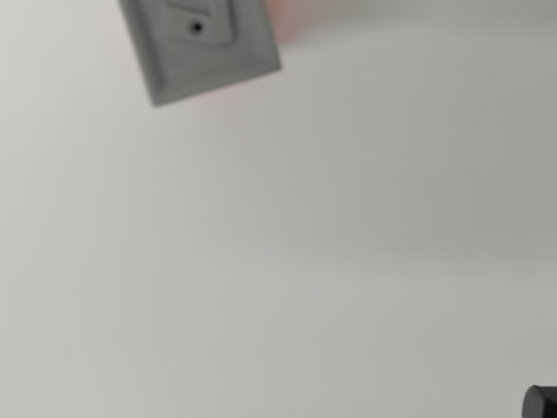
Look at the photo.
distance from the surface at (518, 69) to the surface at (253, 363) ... 22.4 centimeters
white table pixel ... (224, 290)
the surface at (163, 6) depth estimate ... 29.0 centimeters
